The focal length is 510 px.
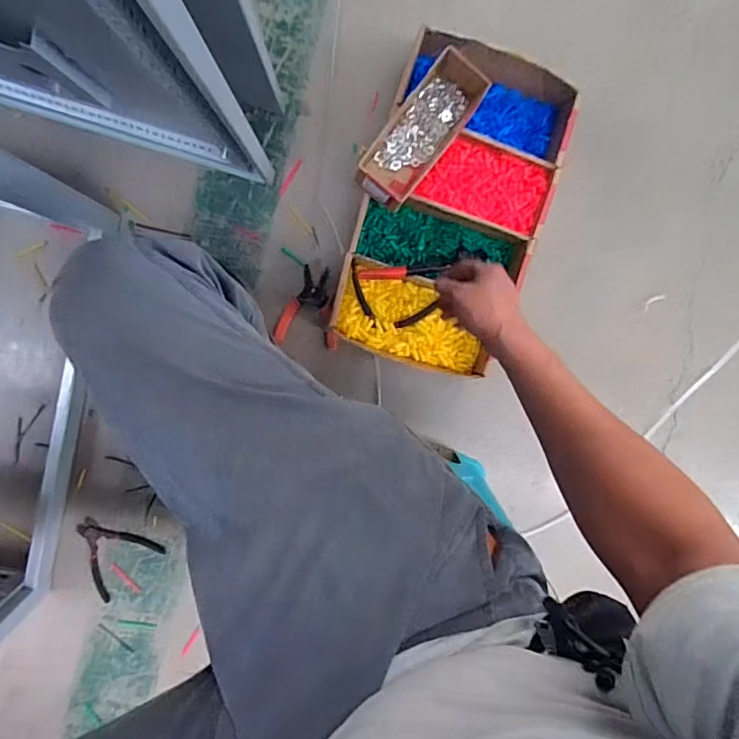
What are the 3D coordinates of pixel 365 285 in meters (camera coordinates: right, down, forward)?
(-0.007, -0.144, 0.873)

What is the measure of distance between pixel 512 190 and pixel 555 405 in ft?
1.761

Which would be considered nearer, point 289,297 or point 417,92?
point 417,92

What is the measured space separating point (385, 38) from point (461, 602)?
904 mm

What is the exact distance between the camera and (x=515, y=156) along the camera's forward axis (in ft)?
2.806

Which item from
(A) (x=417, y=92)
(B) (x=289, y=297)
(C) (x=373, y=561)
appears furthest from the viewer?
(B) (x=289, y=297)

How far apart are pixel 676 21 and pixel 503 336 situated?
0.874 metres

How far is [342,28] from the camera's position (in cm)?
87.8

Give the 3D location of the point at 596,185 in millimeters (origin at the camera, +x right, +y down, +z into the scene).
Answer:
(440, -357, 989)

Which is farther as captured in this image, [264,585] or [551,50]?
[551,50]

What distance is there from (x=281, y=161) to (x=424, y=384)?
481 mm

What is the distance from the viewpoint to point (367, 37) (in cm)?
88.4

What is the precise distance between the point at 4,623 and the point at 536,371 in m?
0.877

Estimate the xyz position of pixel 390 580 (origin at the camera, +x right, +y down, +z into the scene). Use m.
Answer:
(0.015, 0.152, 0.366)

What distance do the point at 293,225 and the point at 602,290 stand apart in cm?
61.3

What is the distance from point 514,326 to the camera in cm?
49.2

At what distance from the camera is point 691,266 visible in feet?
3.228

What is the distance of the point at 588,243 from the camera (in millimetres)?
1006

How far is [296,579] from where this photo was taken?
37.6cm

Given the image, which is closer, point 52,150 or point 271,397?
point 271,397

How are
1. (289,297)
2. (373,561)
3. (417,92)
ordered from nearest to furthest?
1. (373,561)
2. (417,92)
3. (289,297)

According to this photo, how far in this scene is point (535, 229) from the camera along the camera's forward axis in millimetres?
859

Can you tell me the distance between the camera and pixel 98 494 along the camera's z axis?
0.915m
